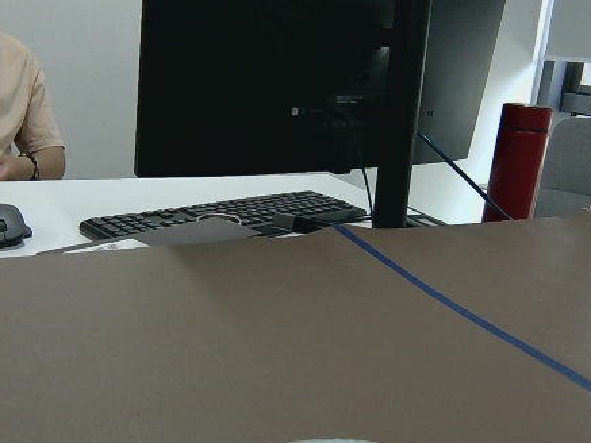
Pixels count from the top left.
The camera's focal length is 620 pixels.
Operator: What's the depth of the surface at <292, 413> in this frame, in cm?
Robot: 30.5 cm
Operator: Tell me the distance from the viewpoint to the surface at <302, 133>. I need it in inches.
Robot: 28.4 in
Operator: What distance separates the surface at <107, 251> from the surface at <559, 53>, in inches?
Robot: 86.2 in
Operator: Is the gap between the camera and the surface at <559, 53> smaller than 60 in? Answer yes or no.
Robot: no
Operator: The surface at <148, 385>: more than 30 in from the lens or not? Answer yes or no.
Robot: no
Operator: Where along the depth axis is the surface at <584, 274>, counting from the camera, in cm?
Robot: 55.3 cm
